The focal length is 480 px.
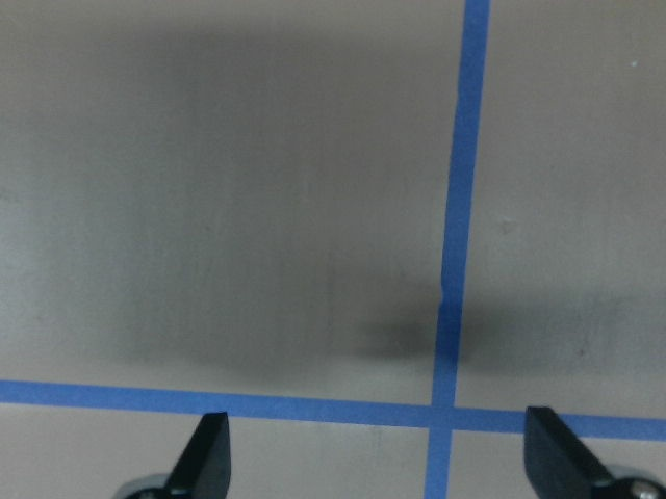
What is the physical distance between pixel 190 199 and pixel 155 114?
1.41 inches

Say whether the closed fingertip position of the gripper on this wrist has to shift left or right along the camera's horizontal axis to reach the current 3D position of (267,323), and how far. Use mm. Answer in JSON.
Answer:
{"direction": "left", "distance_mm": 40}

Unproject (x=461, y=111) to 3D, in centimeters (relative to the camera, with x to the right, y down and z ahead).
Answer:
(5.0, -5.6, 19.3)

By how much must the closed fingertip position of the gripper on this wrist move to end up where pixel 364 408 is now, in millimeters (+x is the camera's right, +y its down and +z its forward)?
(0, 9, 43)

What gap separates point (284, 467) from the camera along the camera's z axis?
20.5 cm

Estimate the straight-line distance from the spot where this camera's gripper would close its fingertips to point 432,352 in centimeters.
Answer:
5.2

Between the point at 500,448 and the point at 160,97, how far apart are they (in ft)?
0.66

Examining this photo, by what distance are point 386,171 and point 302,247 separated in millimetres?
46

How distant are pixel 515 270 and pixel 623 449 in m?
0.09

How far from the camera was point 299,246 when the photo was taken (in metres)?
0.20

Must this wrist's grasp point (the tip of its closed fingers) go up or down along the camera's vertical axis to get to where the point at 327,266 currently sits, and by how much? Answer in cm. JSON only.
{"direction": "up", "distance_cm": 5.1}

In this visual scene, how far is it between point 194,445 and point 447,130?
0.15 m

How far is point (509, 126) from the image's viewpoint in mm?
194

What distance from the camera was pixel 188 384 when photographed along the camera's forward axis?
201mm

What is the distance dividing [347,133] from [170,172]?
0.07m

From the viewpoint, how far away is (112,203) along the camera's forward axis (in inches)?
7.63

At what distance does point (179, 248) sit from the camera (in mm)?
196

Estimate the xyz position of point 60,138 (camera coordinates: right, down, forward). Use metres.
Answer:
(-0.109, -0.045, 0.191)

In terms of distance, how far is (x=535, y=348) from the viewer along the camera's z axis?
20.2 centimetres

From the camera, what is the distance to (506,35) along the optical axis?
0.628 ft

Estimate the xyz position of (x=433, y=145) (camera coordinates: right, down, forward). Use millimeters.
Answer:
(39, -43, 194)

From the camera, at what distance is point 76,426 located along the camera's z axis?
0.20 m
